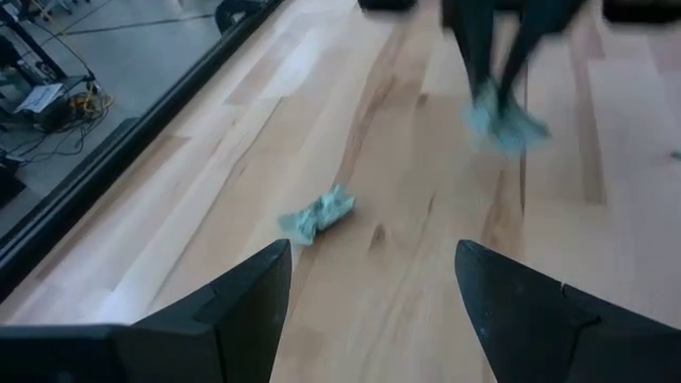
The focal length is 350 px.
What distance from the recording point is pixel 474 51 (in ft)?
0.63

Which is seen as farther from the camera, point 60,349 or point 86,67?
point 86,67

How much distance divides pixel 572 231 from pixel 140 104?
2.64 metres

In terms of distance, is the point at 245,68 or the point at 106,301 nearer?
the point at 106,301

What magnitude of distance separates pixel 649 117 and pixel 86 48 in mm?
4195

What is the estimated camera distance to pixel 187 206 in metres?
0.29

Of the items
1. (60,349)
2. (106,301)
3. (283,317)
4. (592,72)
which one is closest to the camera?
(60,349)

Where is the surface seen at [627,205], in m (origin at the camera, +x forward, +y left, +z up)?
(0.195, -0.162, -0.006)

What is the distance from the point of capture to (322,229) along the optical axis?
0.23 metres

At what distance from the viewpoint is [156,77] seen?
2.50m

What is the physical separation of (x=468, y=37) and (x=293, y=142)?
168mm

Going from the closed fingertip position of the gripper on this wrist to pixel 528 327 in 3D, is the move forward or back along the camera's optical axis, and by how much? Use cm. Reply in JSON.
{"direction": "back", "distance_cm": 3.8}

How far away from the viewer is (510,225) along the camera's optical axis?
20.5cm

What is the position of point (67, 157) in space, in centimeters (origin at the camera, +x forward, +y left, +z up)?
(204.2, 165.3, 22.0)

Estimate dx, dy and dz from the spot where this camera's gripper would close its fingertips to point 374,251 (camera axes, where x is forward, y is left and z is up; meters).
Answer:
(0.106, -0.009, -0.017)

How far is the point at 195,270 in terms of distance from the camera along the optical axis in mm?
240

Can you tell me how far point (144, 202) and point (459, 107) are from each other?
28.4cm

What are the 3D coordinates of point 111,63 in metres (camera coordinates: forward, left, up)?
(2.881, 1.962, 1.111)

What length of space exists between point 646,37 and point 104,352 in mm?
400

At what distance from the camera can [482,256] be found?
0.09 m

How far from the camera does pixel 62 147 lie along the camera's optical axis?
2.13 metres

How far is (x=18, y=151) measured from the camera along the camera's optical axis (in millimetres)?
2225

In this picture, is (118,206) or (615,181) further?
(118,206)

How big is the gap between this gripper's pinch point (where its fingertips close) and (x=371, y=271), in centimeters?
10.1

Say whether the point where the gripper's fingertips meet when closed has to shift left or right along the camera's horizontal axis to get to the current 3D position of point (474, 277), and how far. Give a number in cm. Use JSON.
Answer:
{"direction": "right", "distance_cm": 2.6}

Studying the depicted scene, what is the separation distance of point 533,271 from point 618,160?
0.623 feet

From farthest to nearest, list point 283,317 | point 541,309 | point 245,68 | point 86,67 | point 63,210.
point 86,67
point 245,68
point 63,210
point 283,317
point 541,309
